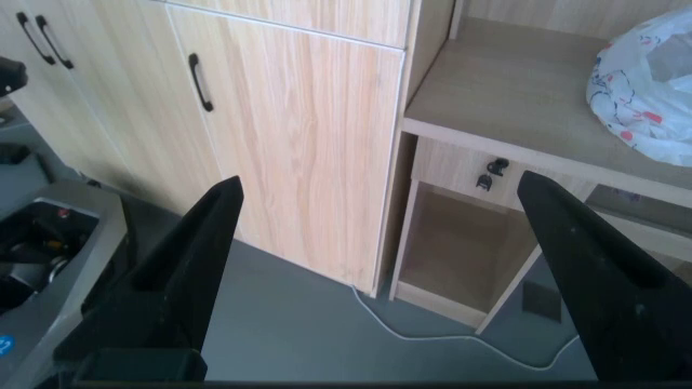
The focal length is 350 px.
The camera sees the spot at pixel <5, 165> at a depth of 1.33 m.
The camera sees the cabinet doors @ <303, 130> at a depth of 0.70 m.
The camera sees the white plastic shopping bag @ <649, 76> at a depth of 0.51 m.
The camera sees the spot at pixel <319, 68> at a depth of 0.59 m.
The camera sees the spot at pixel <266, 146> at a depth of 0.77 m.
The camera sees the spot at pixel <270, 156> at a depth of 0.79 m.
